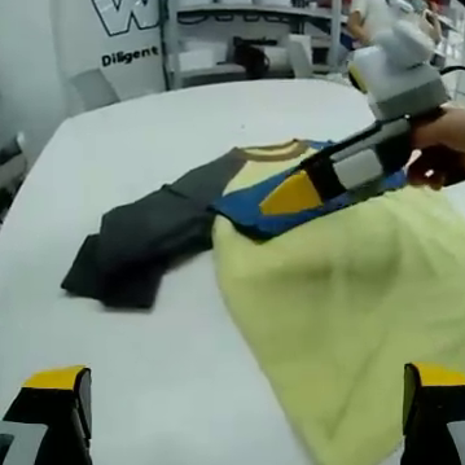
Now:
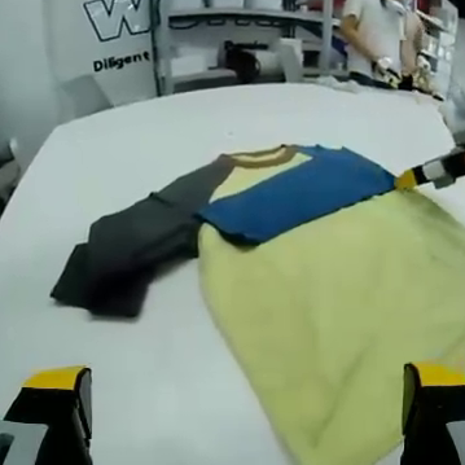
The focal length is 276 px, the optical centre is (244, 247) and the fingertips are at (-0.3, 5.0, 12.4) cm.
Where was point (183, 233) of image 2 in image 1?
[197, 225]
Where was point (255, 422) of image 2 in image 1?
[270, 416]
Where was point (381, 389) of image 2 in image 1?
[394, 381]
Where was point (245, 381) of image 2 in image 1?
[260, 373]
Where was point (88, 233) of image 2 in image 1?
[100, 224]
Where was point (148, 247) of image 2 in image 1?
[162, 238]
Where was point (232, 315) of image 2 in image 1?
[247, 307]
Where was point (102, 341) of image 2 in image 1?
[114, 333]
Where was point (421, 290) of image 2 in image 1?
[433, 285]
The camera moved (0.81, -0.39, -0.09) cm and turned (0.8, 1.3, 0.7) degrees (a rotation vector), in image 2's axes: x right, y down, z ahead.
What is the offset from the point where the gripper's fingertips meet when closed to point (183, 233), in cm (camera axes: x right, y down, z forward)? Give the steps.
In image 1: (197, 225)
Lens distortion: small
Corrected for the turn = (197, 225) rotated by (-0.8, -1.3, -0.7) degrees = (190, 229)
Shift in x = 190 − 183 = 7 px, too small to triangulate
Estimated depth ≈ 28.9 cm
Right of the camera = (x − centre x) × depth ÷ focal length = (183 − 244) × 28.9 ÷ 276 = -6.4 cm
Down from the camera = (y − centre y) × depth ÷ focal length = (233 − 247) × 28.9 ÷ 276 = -1.5 cm
From the fingertips = (right, down, depth) − fingertips = (-6.4, -1.5, 28.9) − (-0.3, 5.0, 12.4) = (-6.1, -6.5, 16.5) cm
Between the fingers? no
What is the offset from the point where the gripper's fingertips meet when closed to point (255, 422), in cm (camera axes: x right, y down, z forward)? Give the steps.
In image 1: (270, 416)
Lens distortion: too large to triangulate
Estimated depth ≈ 15.7 cm
Right of the camera ≈ 0.8 cm
Down from the camera ≈ 11.7 cm
From the fingertips = (right, down, depth) − fingertips = (0.8, 11.7, 15.7) − (-0.3, 5.0, 12.4) = (1.1, 6.7, 3.3) cm
Between the fingers? no
